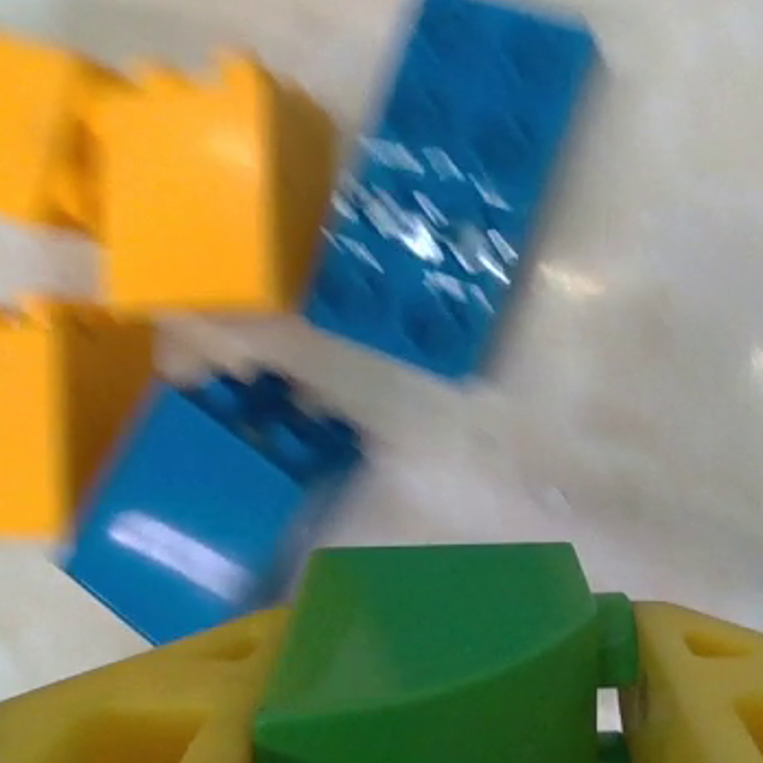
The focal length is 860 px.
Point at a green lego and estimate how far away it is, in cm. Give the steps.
Position in the image: (425, 650)
Opposite edges: (265, 690), (597, 690)
Apparent span = 597 − 265 = 332 px
Real span ≈ 3.0 cm
Distance from the camera = focal length × real span ÷ apparent span = 860 × 3.0 ÷ 332 = 7.8 cm
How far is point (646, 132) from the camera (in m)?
0.157
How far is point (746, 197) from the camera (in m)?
0.154
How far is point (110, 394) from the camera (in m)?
0.161
